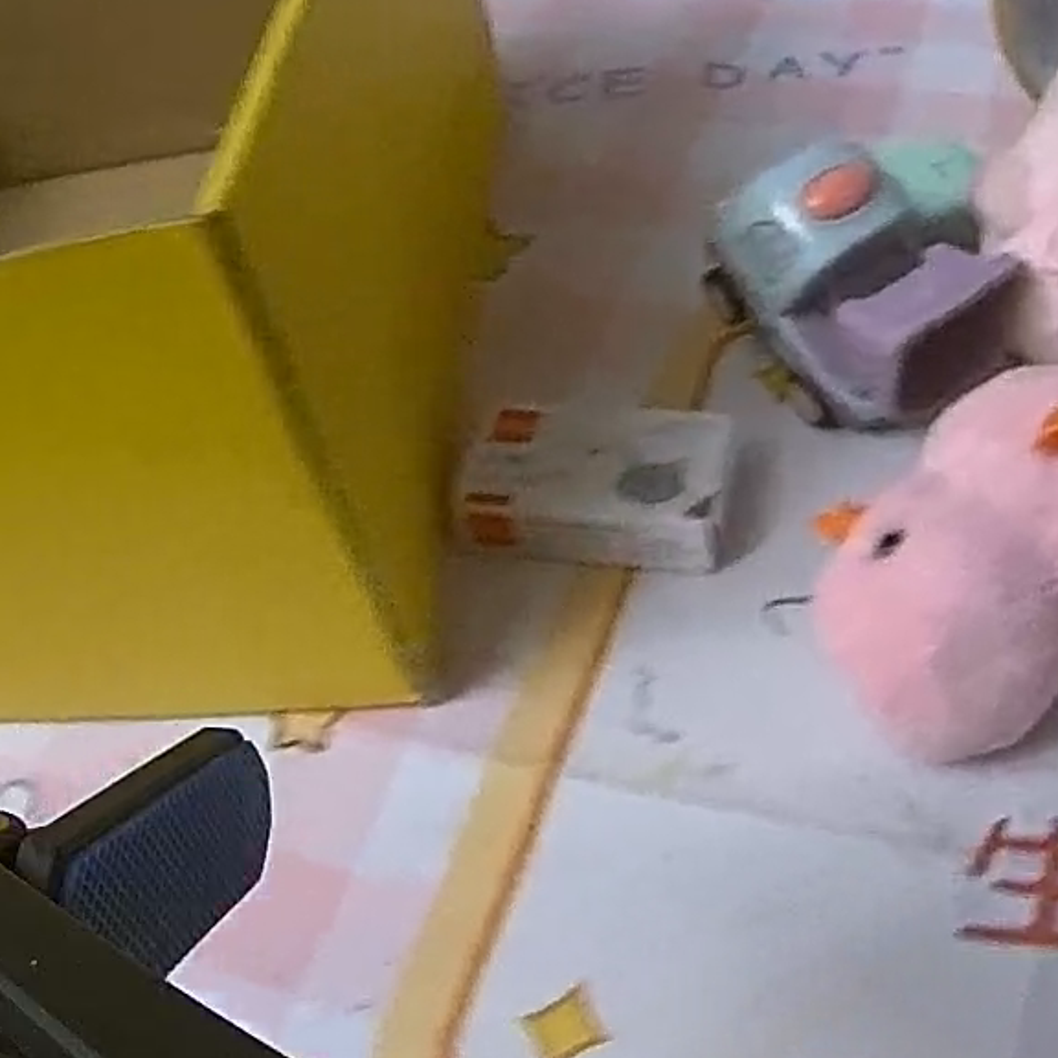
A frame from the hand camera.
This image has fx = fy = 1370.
Which half of the photo, left or right, would you crop off to get rid of the toy car? right
Pushing the toy car from its right side in the image, would it travel toward the middle or the edge of the photo? the middle
